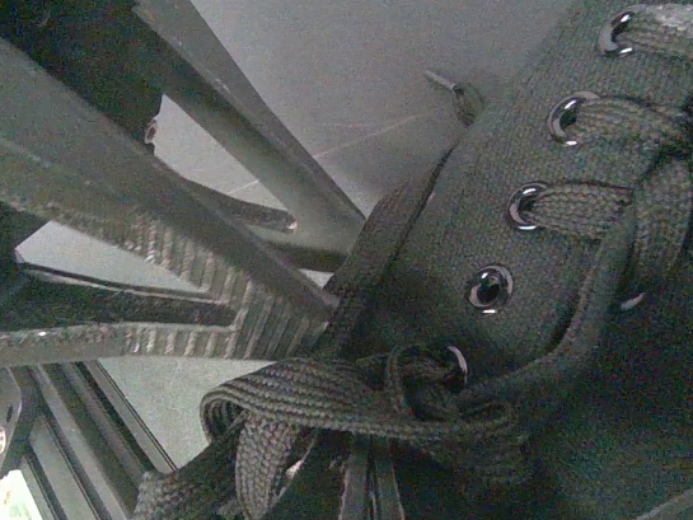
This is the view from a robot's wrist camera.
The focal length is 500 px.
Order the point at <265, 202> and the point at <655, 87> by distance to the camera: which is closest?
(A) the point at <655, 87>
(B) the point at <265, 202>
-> A
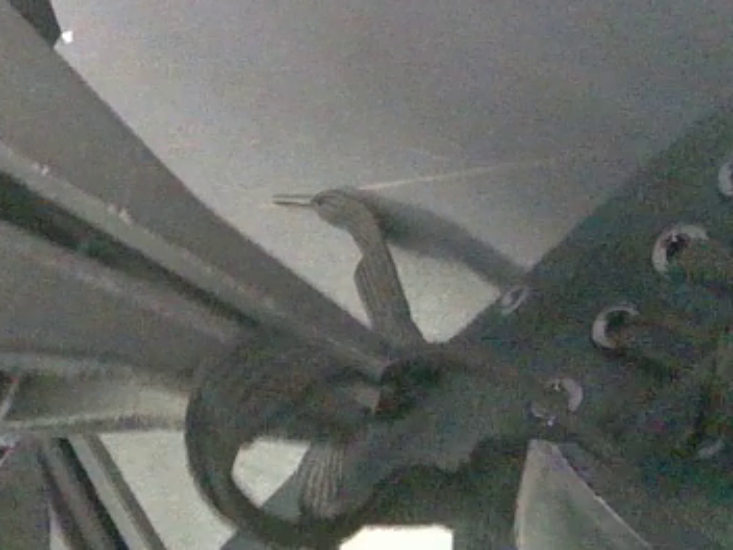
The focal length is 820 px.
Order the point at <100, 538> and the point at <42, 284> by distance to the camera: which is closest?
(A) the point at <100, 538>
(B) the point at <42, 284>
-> B
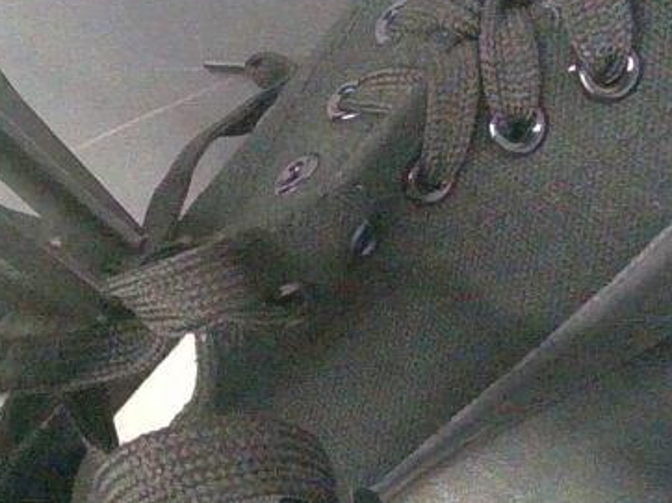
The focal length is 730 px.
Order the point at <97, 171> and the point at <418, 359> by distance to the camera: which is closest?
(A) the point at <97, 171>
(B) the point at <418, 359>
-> B
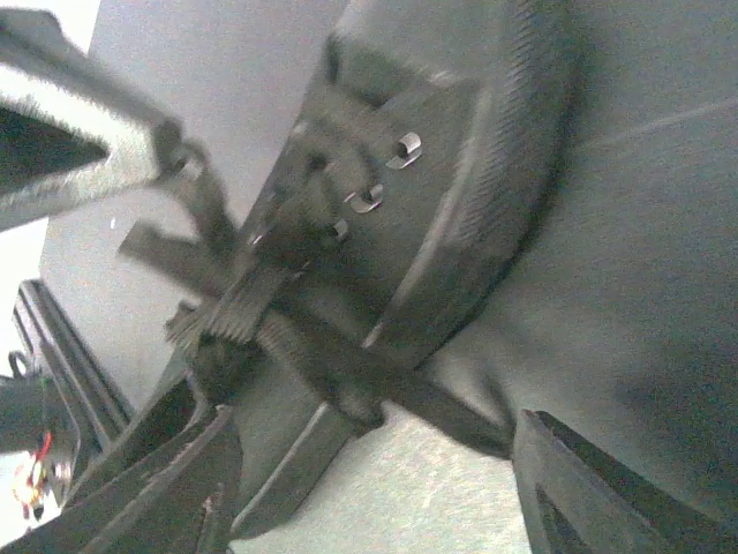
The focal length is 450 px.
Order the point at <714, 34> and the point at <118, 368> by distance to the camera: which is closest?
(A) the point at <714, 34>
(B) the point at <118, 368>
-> A
